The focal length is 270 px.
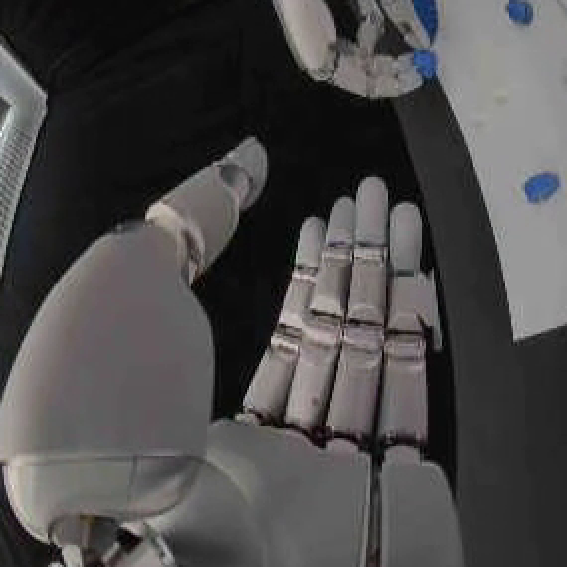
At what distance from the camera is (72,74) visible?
1.182m

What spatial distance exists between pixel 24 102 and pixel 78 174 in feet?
2.795

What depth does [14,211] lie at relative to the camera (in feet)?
3.216

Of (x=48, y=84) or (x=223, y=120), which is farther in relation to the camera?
(x=48, y=84)

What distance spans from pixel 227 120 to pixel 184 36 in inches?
23.65

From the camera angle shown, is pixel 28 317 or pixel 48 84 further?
pixel 48 84

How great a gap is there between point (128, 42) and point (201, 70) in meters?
0.717

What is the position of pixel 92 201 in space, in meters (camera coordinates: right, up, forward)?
(-0.731, 0.255, 0.862)

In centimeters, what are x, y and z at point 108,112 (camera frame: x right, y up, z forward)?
(-79.7, 65.2, 99.6)

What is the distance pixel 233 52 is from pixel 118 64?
2.412 feet

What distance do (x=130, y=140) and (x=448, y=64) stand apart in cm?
107.0

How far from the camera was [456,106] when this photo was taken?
23.7 centimetres

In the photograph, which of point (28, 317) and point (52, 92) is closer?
point (28, 317)

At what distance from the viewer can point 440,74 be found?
25.4cm

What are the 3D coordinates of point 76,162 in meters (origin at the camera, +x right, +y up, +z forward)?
(-0.929, 0.450, 0.952)

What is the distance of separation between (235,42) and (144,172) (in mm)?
577

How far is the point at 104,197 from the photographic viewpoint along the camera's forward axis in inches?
33.61

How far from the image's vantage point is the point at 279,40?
886mm

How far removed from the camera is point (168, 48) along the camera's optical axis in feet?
3.364

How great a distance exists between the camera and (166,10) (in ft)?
3.504

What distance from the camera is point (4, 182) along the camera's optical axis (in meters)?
0.908
